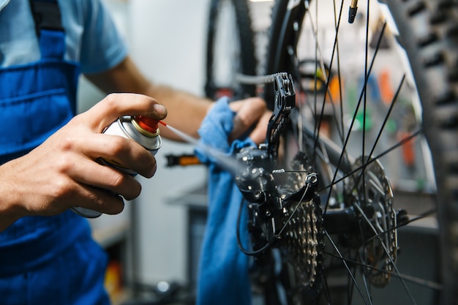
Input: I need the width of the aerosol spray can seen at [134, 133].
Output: 6 centimetres
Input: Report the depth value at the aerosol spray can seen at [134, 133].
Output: Roughly 66 centimetres from the viewpoint.
